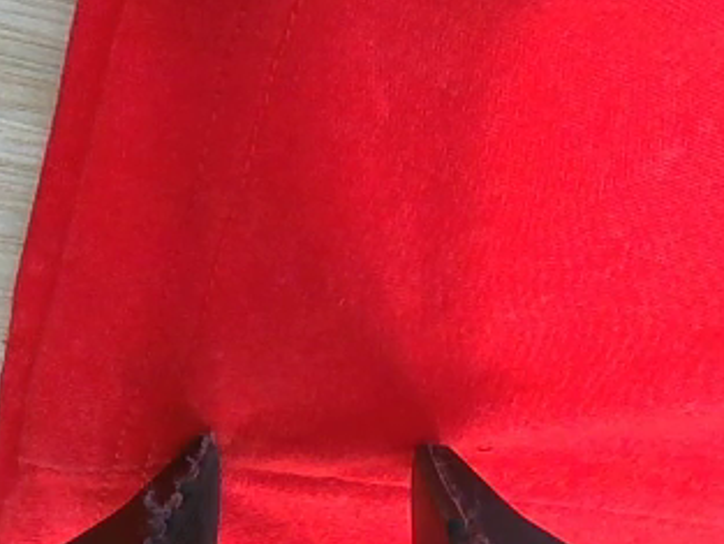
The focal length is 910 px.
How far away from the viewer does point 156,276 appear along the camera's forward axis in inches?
5.27

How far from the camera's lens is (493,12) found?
0.417ft

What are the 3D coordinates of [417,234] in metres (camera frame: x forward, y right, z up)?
(0.139, 0.008, 0.005)

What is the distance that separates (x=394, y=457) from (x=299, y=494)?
0.02 metres

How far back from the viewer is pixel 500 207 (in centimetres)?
14.0

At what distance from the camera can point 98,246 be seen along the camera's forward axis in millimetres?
131

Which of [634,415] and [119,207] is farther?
[634,415]

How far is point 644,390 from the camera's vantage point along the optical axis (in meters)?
0.16

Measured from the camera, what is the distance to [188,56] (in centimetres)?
12.3

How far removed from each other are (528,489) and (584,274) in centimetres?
4.4

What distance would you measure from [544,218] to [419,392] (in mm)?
35

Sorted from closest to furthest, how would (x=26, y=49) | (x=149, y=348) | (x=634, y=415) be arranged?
(x=26, y=49) → (x=149, y=348) → (x=634, y=415)

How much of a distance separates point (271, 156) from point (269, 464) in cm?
5.3

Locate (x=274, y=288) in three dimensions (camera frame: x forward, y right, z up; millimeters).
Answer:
(138, -13, -3)

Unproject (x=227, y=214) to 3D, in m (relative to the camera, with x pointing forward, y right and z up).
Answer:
(0.132, -0.019, 0.008)

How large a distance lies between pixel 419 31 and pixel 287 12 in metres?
0.02

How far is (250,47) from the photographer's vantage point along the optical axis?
0.12 m

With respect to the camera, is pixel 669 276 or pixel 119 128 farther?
pixel 669 276

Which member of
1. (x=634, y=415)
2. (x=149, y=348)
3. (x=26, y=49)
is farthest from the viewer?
(x=634, y=415)

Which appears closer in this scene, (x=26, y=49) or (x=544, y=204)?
(x=26, y=49)

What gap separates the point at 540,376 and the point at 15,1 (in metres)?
0.10

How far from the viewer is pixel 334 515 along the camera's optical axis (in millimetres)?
159

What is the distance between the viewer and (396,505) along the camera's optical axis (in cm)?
16.2
